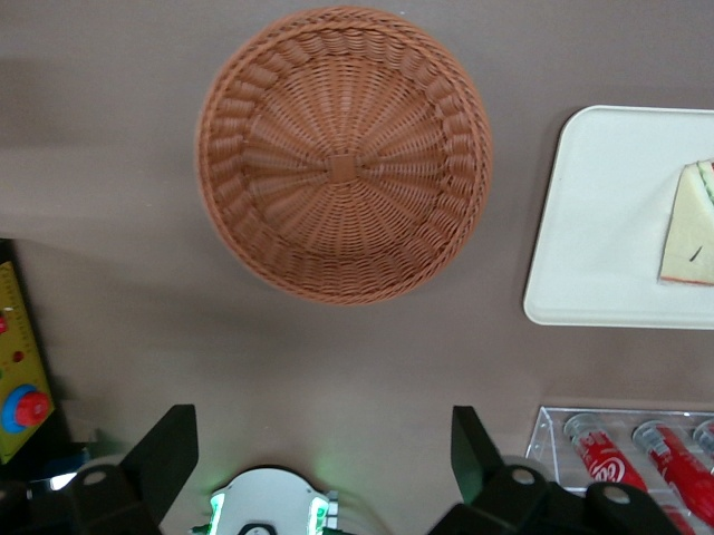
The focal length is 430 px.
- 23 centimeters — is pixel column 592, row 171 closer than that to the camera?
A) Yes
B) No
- B) No
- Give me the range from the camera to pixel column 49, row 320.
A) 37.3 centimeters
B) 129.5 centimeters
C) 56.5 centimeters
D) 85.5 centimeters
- C) 56.5 centimeters
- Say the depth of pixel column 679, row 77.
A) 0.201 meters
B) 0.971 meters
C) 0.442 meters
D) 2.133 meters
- C) 0.442 meters
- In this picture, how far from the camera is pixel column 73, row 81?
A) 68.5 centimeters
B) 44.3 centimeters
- B) 44.3 centimeters
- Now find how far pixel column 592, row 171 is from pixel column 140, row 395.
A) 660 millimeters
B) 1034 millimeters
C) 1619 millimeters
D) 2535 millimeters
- A) 660 millimeters
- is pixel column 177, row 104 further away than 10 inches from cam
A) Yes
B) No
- A) Yes
